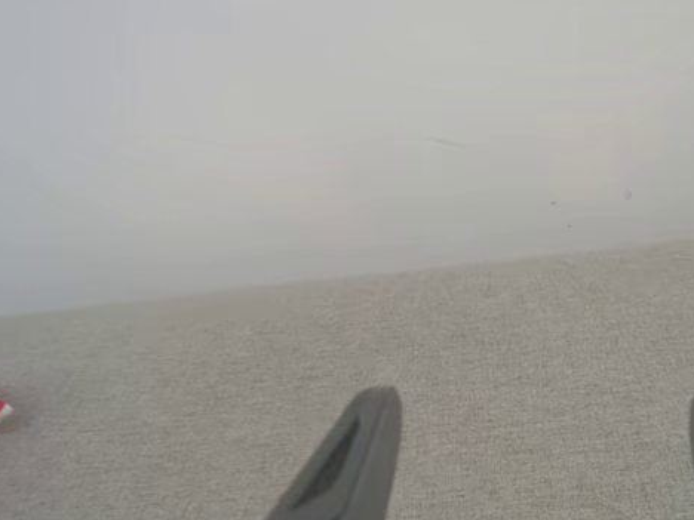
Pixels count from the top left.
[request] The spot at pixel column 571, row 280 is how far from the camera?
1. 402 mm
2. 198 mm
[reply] 1.
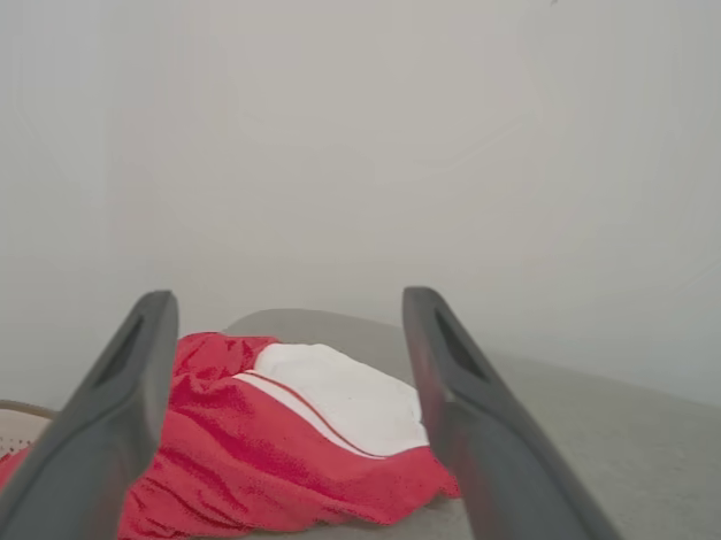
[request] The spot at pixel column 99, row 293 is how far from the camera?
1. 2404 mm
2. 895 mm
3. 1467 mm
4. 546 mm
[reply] 2.
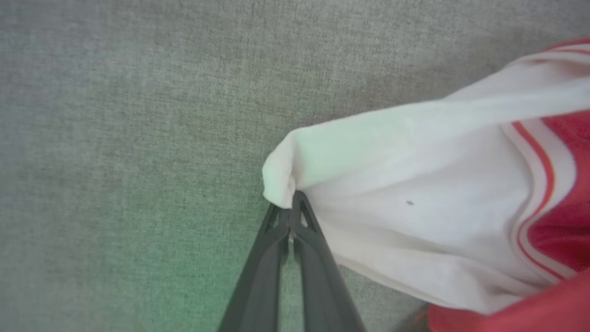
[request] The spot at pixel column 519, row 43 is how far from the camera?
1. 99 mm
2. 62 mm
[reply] 1.
